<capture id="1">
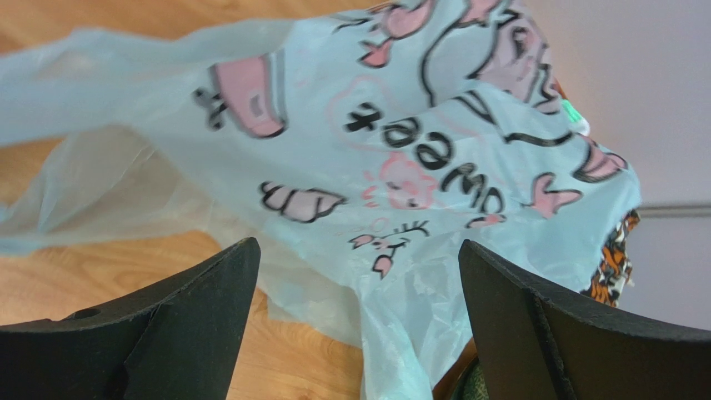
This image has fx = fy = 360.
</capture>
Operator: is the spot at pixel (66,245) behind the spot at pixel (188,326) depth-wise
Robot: yep
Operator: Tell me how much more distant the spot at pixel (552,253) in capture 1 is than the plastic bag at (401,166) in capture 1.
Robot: approximately 12.4 cm
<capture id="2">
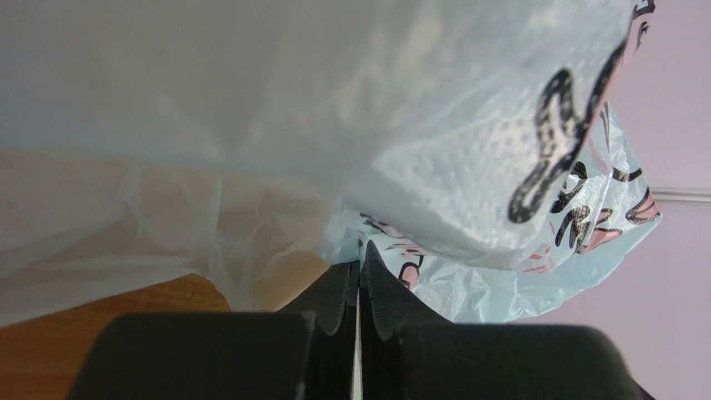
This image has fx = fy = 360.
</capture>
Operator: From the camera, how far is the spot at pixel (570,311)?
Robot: approximately 85.8 cm
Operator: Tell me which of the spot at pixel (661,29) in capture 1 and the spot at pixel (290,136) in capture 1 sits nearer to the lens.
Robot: the spot at pixel (290,136) in capture 1
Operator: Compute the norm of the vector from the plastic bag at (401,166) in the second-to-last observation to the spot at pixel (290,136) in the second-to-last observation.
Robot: approximately 6.6 cm
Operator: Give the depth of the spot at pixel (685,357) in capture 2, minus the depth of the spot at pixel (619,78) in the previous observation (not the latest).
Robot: 16.3 cm
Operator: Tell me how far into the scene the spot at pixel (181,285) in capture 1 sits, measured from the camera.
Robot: approximately 9.3 cm
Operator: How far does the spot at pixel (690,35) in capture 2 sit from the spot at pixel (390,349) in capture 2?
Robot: approximately 82.0 cm
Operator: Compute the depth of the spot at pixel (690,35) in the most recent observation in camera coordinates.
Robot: approximately 58.9 cm
